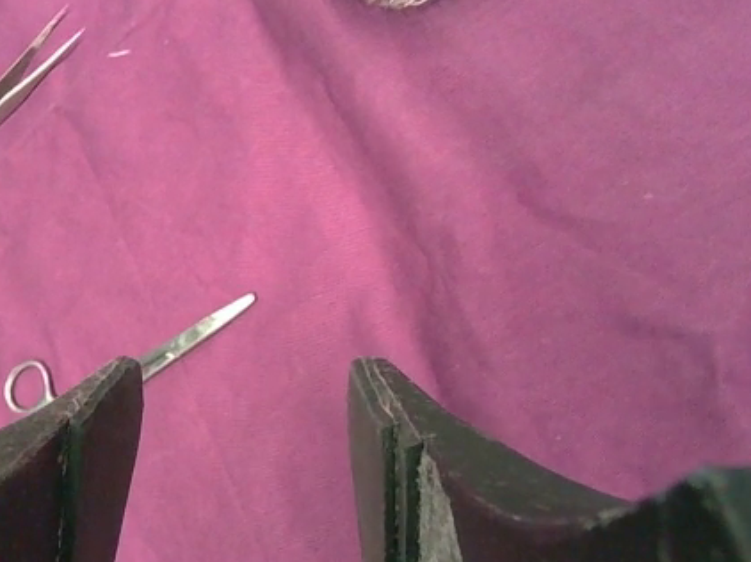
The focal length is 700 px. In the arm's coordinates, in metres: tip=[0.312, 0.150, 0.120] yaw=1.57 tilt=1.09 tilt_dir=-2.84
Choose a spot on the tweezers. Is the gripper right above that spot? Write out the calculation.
Tweezers: at (13, 89)
Going straight down, the gripper lands at: (395, 373)
Offset right in the picture: about -0.185 m
Offset up in the picture: about 0.136 m
Picture right, in the arm's axes = (cos(yaw), sin(yaw)) = (cos(1.57), sin(1.57)) = (0.001, 1.000)
Picture up, in the arm's axes = (-sin(yaw), cos(yaw)) = (-1.000, 0.001)
Move = offset right * picture right + offset up * picture up = -0.185 * (0.001, 1.000) + 0.136 * (-1.000, 0.001) = (-0.136, -0.185) m
Target = tip + move = (0.312, 0.150) + (-0.136, -0.185) = (0.176, -0.035) m
Length of the move = sqrt((-0.136)^2 + (-0.185)^2) = 0.230 m
Lined up (within 0.02 m)? 0.230 >= 0.02, so no
